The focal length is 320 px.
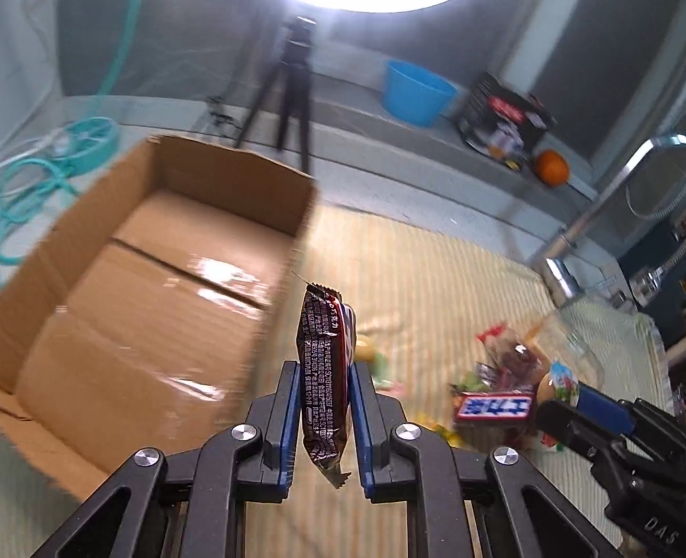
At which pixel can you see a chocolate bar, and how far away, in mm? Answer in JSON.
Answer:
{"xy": [325, 384], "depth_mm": 109}

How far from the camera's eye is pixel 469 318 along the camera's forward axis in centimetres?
30.1

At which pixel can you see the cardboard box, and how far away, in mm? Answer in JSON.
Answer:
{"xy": [144, 285], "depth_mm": 215}

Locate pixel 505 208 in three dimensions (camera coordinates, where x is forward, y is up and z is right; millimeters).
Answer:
(488, 120, 278)

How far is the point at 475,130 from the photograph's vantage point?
41.2 centimetres

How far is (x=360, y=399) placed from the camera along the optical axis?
9.6cm

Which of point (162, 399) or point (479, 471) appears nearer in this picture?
point (479, 471)

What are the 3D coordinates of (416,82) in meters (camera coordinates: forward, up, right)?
(0.355, 0.254, 0.098)

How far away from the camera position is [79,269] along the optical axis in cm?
19.2

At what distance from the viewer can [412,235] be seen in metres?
0.353

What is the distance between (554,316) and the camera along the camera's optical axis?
0.968 feet

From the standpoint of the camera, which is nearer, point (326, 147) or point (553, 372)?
point (553, 372)

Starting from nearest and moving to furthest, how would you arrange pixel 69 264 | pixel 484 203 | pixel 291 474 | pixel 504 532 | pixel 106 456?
1. pixel 504 532
2. pixel 291 474
3. pixel 106 456
4. pixel 69 264
5. pixel 484 203

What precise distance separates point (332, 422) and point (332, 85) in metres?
0.474

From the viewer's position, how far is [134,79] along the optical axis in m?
0.332

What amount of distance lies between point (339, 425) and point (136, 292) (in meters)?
0.193

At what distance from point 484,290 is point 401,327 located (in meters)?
0.128

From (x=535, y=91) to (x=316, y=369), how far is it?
2.009 ft

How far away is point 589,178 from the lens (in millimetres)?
570
